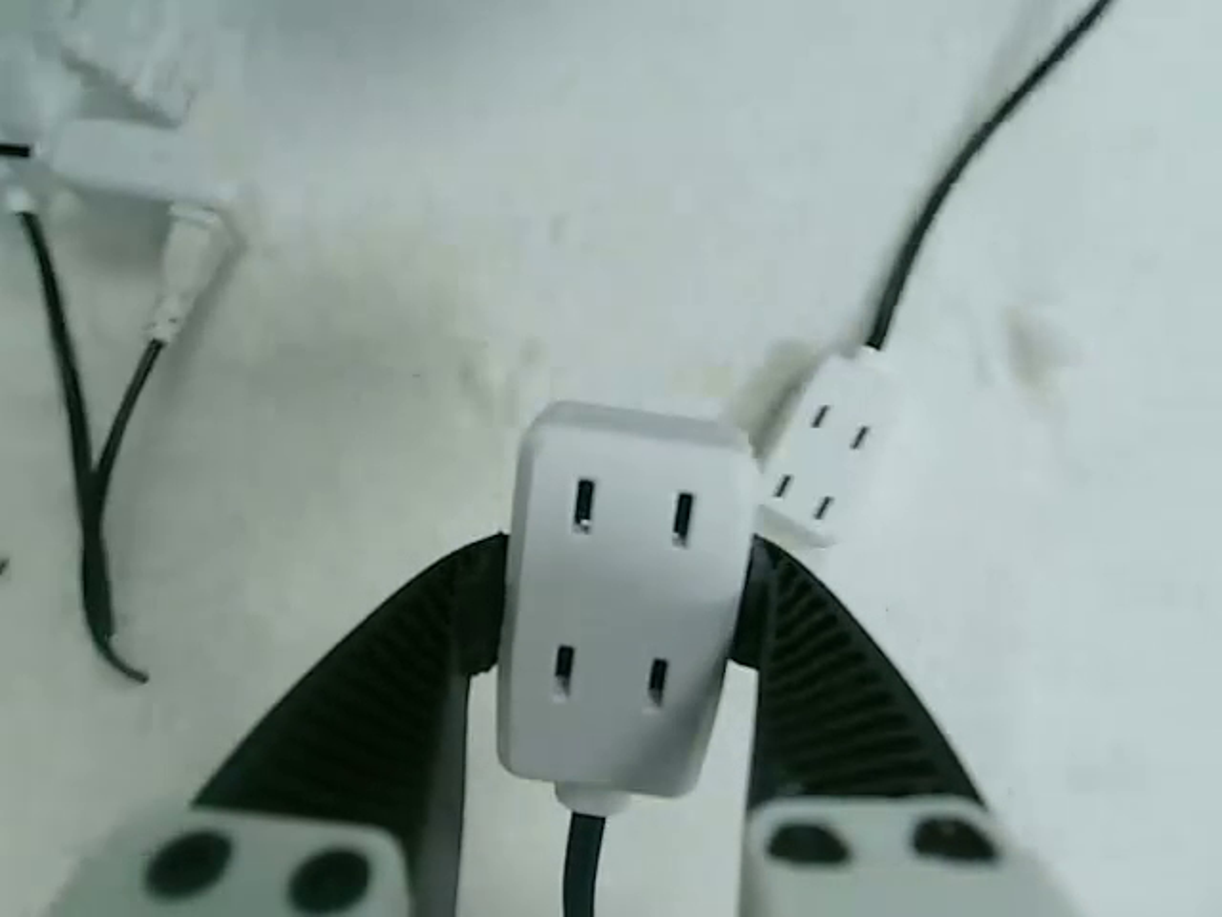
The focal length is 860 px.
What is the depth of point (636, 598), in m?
0.12
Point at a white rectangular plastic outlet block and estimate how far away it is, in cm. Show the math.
Pixel: (621, 612)
Edges: (596, 791), (647, 412)
Size in the image = sqrt((647 - 596)^2 + (791 - 412)^2) = 382 px
True size: about 5.7 cm
Distance from the camera = focal length * true size / size in the image = 860 * 5.7 / 382 = 12.8 cm
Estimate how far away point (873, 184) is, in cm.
24.3
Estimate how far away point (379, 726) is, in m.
0.09
